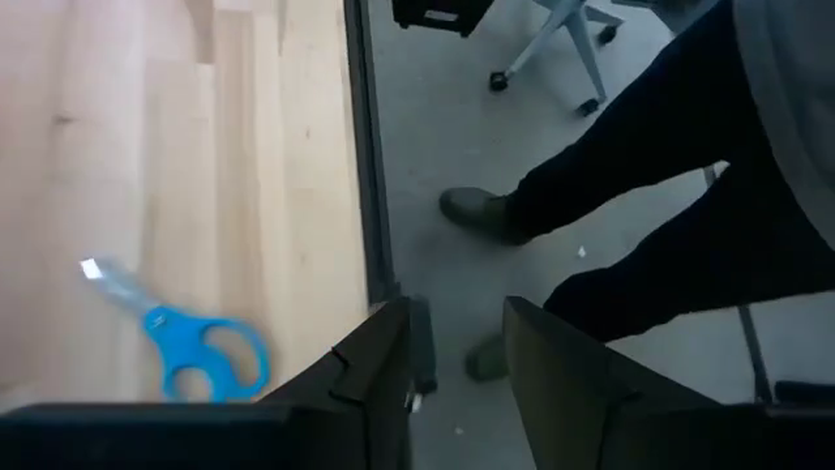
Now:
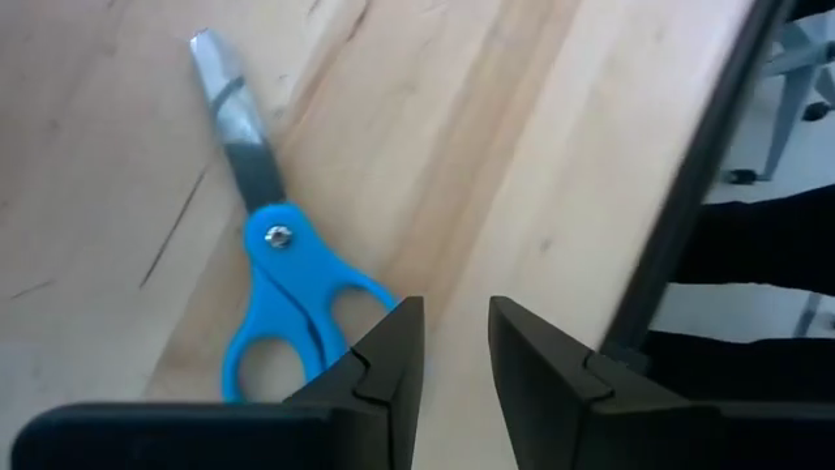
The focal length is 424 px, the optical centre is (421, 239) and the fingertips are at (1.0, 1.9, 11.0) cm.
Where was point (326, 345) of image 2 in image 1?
[209, 357]
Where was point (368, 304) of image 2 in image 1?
[221, 330]
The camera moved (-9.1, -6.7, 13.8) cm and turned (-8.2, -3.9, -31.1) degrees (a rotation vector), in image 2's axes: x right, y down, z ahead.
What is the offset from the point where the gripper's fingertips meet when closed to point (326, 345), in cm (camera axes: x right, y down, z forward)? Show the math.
Same point in image 1: (209, 357)
Lens distortion: small
Without the rotation = (209, 357) rotated by (8.2, 3.9, 31.1) degrees = (231, 182)
Parallax in y = 182 - 345 = -163 px
Pixels from centre = 182 - 239 = -57 px
Depth = (focal length × move down - pixels from centre × move ahead) / parallax = (424 × (-6.7) - (-57) × 13.8) / (-163) = (-2840.8 - (-786.6)) / (-163) = -2054.2 / (-163) = 12.6 cm
Right of the camera = (x - centre x) × depth / focal length = (326 - 421) × 12.6 / 424 = -2.8 cm
Down from the camera = (y - centre y) × depth / focal length = (345 - 239) × 12.6 / 424 = 3.1 cm
Offset = (right, down, depth) - fingertips = (-2.8, 3.1, 12.6) - (1.0, 1.9, 11.0) = (-3.8, 1.2, 1.6) cm
Is that point where the fingertips would close? maybe
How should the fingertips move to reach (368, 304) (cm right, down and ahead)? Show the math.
Same point in image 1: (221, 330)
Lens distortion: small
Without the rotation = (221, 330) rotated by (8.2, 3.9, 31.1) degrees = (253, 165)
Parallax in y = 165 - 304 = -139 px
Pixels from centre = 165 - 239 = -74 px
Depth = (focal length × move down - pixels from centre × move ahead) / parallax = (424 × (-6.7) - (-74) × 13.8) / (-139) = (-2840.8 - (-1021.2)) / (-139) = -1819.6 / (-139) = 13.1 cm
Right of the camera = (x - centre x) × depth / focal length = (368 - 421) × 13.1 / 424 = -1.6 cm
Down from the camera = (y - centre y) × depth / focal length = (304 - 239) × 13.1 / 424 = 2.0 cm
Offset = (right, down, depth) - fingertips = (-1.6, 2.0, 13.1) - (1.0, 1.9, 11.0) = (-2.6, 0.1, 2.1) cm
Is that point where the fingertips would close? no
